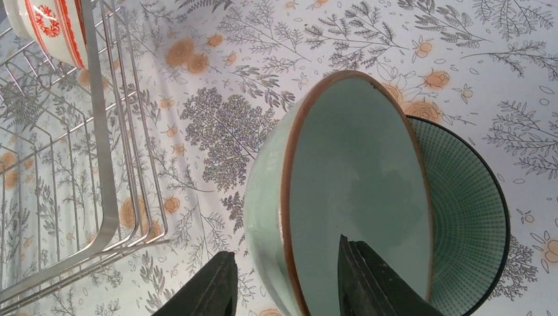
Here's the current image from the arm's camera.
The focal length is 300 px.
Q1. More than 10 cm between the camera and pixel (522,102)?
A: No
B: Yes
A1. B: Yes

Q2. Measure how far pixel (146,82) and pixel (217,301) are from each other.
A: 19.7 cm
B: 41.0 cm
C: 9.5 cm
A2. B: 41.0 cm

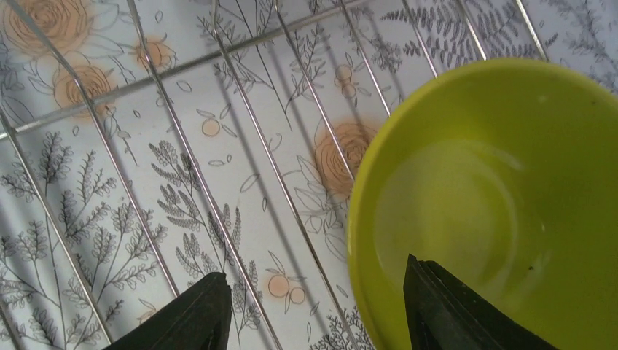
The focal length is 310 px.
Q3. More than 10 cm between the camera and pixel (228,141)?
A: Yes
B: No
A3. A: Yes

Q4. Measure how far pixel (209,57) and pixel (372,39) are from each other.
A: 3.4 cm
B: 14.8 cm
C: 9.0 cm
D: 5.5 cm
A4. C: 9.0 cm

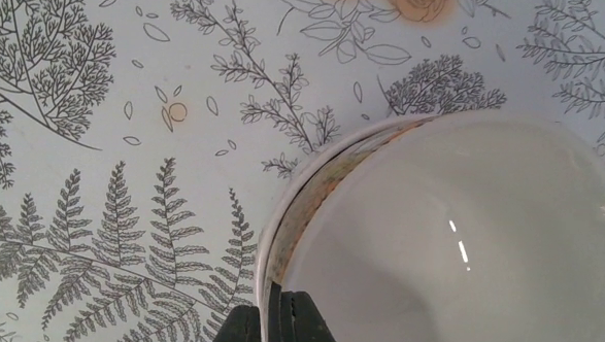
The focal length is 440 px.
Q5. More than 10 cm between the camera and pixel (228,25)?
A: No
B: Yes
A5. B: Yes

Q6. Measure how far pixel (228,25) and pixel (320,267) are from each other.
A: 5.2 cm
B: 10.2 cm
C: 2.6 cm
A6. B: 10.2 cm

